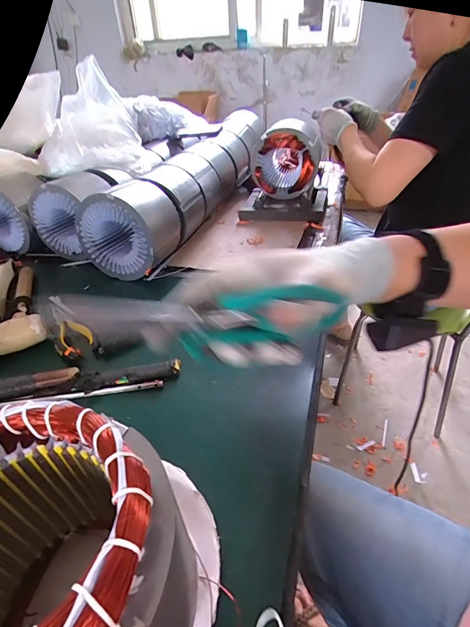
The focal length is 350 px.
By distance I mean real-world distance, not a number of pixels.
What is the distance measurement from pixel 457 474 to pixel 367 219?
2.850 feet

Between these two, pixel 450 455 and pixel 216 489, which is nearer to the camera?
pixel 216 489

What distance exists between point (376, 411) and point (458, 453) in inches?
11.04

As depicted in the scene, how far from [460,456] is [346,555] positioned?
2.959 feet

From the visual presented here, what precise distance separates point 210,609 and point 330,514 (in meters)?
0.341

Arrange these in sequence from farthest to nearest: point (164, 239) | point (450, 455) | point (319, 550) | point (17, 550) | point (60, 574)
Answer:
point (450, 455), point (164, 239), point (319, 550), point (60, 574), point (17, 550)

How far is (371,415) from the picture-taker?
1.293 meters

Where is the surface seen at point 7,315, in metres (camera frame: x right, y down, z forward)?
(-0.378, 0.003, 0.574)

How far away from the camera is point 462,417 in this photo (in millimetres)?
1264

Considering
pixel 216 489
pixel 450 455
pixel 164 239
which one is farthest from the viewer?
pixel 450 455

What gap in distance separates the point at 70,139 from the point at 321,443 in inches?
44.73

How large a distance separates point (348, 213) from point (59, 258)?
881mm

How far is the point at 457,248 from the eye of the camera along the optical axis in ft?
0.973

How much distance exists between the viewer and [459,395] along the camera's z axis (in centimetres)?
133.4

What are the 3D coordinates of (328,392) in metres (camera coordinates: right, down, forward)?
(0.376, 0.316, 1.389)

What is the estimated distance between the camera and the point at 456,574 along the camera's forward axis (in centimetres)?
42.4

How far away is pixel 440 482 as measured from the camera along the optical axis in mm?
1078

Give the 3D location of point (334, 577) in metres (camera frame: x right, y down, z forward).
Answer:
(0.144, 0.382, 0.500)

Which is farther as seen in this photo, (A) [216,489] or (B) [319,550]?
(B) [319,550]

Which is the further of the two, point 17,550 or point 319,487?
point 319,487

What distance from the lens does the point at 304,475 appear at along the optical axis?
0.343 metres

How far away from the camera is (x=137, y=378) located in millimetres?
433

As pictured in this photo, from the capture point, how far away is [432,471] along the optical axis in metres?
1.109
